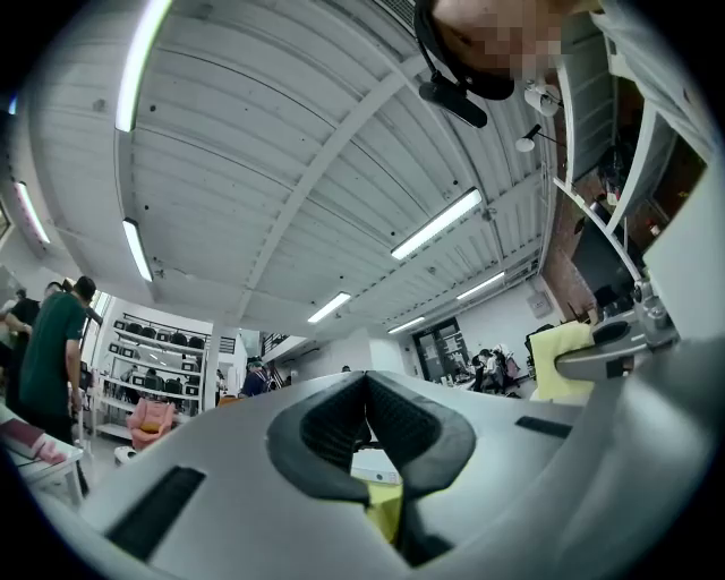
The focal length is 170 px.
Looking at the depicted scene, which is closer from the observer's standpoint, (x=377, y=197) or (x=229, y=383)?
(x=377, y=197)

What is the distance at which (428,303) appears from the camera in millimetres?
4355

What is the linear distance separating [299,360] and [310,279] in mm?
4804

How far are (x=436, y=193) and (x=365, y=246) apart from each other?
1142 millimetres

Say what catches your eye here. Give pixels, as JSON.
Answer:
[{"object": "yellow-green cover", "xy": [386, 505]}]

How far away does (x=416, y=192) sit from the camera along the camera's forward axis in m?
1.70

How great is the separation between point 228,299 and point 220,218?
6.347 ft

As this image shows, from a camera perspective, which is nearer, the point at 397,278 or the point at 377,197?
the point at 377,197

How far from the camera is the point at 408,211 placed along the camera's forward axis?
1916 mm

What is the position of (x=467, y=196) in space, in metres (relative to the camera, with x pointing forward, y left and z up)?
(1.390, -1.035, 0.899)

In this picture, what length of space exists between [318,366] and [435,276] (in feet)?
15.28

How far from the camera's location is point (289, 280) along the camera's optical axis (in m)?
2.71

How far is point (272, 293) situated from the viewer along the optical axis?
2.83 m

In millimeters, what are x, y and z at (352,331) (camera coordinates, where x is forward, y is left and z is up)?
(5024, 257, -1302)

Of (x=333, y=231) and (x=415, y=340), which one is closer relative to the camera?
(x=333, y=231)

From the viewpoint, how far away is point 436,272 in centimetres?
319.6

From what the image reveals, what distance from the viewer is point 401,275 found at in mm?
2838

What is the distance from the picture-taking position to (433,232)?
5.787ft
